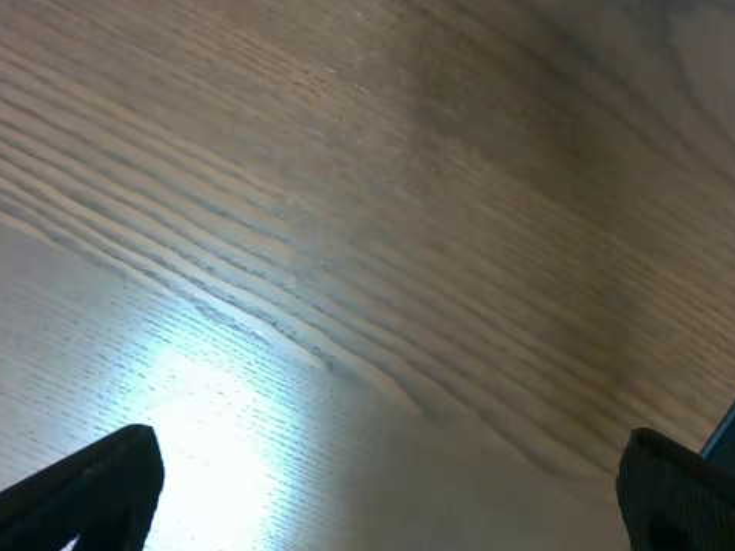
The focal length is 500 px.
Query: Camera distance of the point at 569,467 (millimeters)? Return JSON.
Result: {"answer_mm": 297}
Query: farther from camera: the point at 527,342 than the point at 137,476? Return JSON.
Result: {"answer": true}
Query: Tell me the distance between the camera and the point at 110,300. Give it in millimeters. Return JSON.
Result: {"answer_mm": 271}
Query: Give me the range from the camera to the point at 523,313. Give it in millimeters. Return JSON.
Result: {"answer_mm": 280}
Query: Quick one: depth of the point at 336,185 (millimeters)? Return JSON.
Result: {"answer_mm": 265}
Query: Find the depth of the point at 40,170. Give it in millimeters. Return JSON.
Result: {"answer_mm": 259}
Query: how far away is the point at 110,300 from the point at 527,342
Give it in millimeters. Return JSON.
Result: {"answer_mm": 230}
